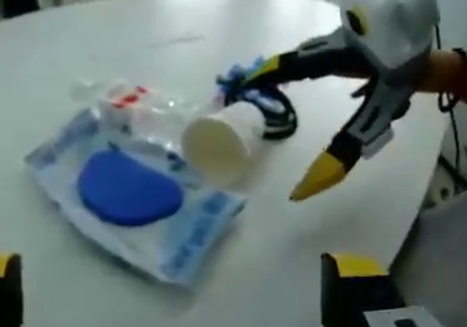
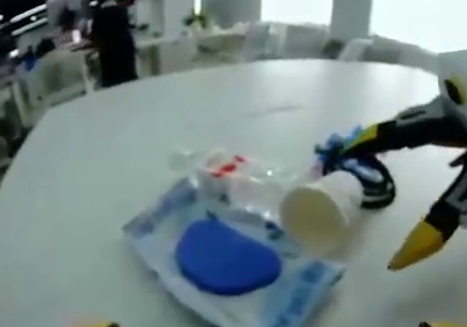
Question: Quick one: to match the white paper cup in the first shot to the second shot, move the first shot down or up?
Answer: Down

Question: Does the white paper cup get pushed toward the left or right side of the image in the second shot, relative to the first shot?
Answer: Right

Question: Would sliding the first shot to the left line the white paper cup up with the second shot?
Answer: No

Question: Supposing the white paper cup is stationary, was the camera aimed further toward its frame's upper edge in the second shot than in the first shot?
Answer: Yes

